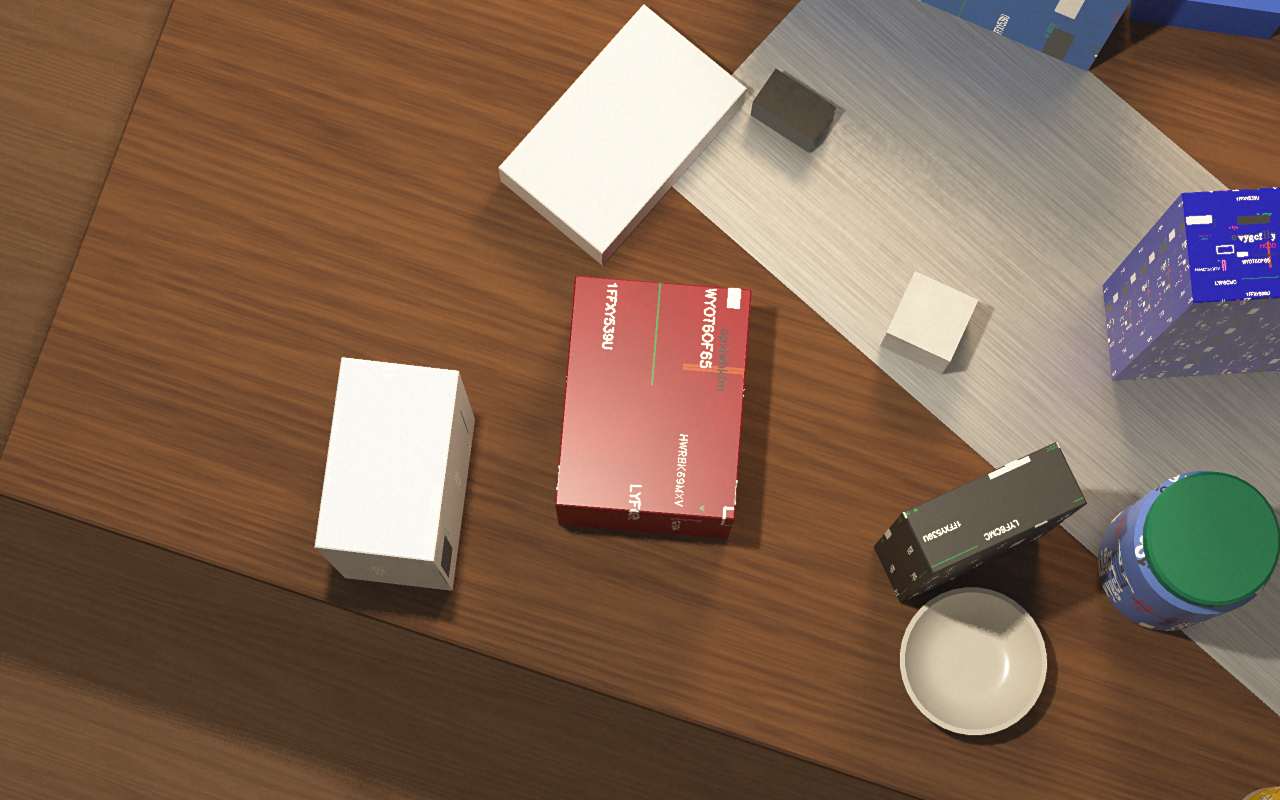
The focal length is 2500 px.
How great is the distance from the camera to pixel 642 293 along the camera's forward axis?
1424 millimetres

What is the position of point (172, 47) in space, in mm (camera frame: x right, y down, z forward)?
(-288, -217, 1538)

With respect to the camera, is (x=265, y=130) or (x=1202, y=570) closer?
(x=1202, y=570)

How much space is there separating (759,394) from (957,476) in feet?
0.42

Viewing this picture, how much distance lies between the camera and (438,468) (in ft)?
4.39

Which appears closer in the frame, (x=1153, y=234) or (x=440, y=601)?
(x=1153, y=234)

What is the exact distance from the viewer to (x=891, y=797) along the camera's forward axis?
7.268ft

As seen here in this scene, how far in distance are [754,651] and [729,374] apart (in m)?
0.17

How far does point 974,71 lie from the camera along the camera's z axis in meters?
1.54

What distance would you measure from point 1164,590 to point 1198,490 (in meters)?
0.06

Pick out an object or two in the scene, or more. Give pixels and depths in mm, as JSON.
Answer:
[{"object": "jar", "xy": [1189, 551], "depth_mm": 1355}]

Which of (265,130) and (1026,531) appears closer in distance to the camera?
(1026,531)

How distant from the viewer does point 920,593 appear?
1.48 meters

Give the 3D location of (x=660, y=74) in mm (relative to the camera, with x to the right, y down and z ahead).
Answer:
(12, -196, 1503)

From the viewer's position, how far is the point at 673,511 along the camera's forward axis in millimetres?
1402

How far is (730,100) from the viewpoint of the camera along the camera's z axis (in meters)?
1.50

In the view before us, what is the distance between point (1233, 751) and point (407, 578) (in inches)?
19.45

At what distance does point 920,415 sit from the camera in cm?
150.2
